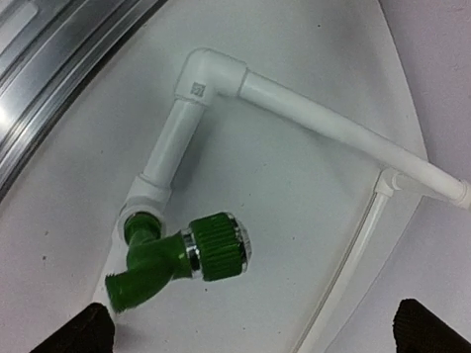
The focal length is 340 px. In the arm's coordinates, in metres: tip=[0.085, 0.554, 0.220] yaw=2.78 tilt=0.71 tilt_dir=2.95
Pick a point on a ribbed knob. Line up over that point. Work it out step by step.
Ribbed knob: at (220, 247)
Going straight down, the gripper lands at: (80, 145)
Gap right in the image ≈ 0.034 m
Gap up in the image ≈ -0.029 m
Image right, in the arm's axes = (cos(yaw), sin(yaw)) = (cos(2.78), sin(2.78)) = (-0.935, 0.354)
Image up, in the arm's axes = (-sin(yaw), cos(yaw)) = (-0.354, -0.935)
Move = gap right × image right + gap up × image up = 0.034 × (-0.935, 0.354) + (-0.029) × (-0.354, -0.935) = (-0.022, 0.039) m
Target = tip + move = (0.085, 0.554) + (-0.022, 0.039) = (0.063, 0.593) m
Distance to move = √((-0.022)² + 0.039²) = 0.045 m
Lined up already (within 0.02 m)? 0.045 ≥ 0.02, so no
